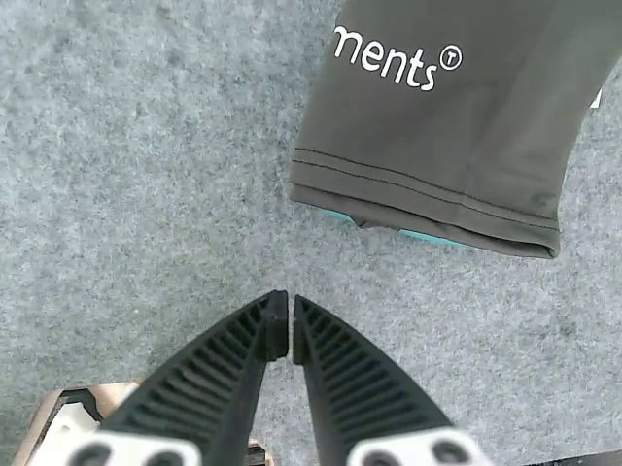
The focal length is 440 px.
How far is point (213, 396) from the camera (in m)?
0.090
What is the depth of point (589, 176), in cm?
29.0
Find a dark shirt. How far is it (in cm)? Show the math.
Pixel: (457, 136)
Opposite edges: (316, 79), (578, 130)
Apparent size = √((578 - 316)² + (130 - 79)²) = 267 px
Real size ≈ 14.2 cm
Depth = focal length · real size / apparent size = 440 · 14.2 / 267 = 23.4 cm
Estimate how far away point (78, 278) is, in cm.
24.1
